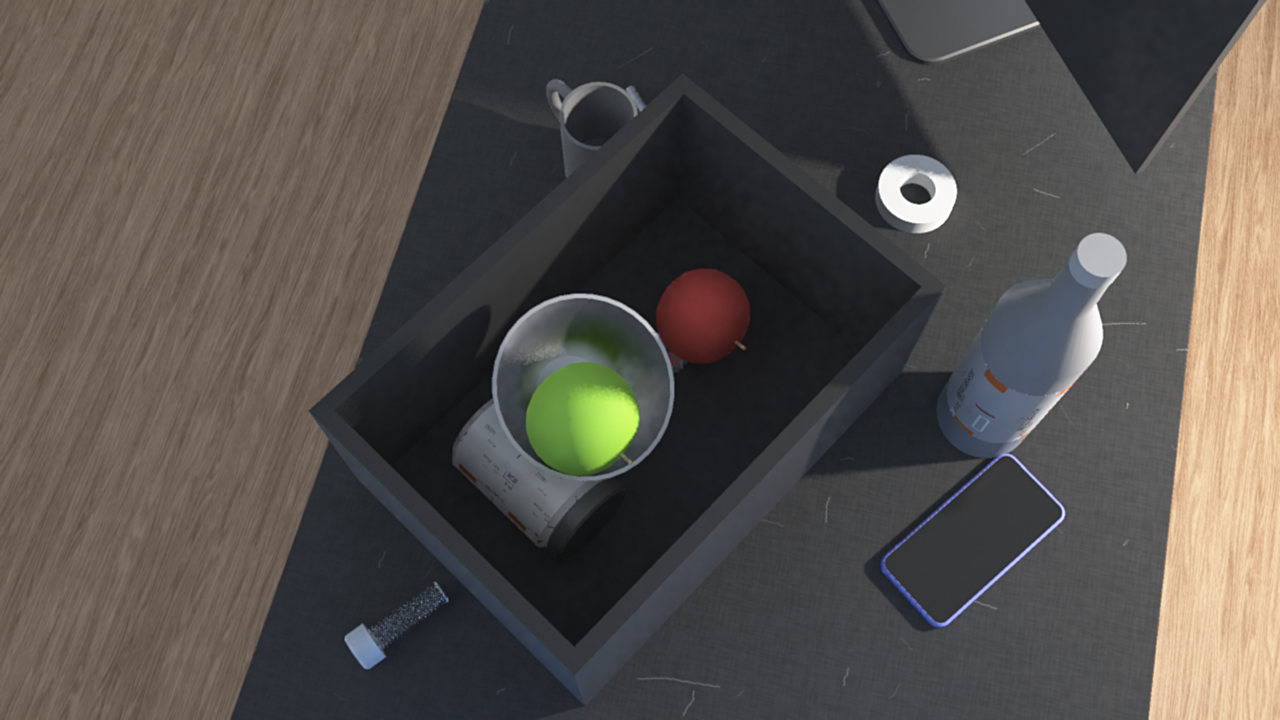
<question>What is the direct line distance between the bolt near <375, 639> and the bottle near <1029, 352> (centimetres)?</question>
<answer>Approx. 52.4 centimeters</answer>
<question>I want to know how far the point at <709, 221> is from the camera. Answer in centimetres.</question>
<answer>Approx. 113.7 centimeters</answer>
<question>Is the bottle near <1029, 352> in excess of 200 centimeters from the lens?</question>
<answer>Nope</answer>
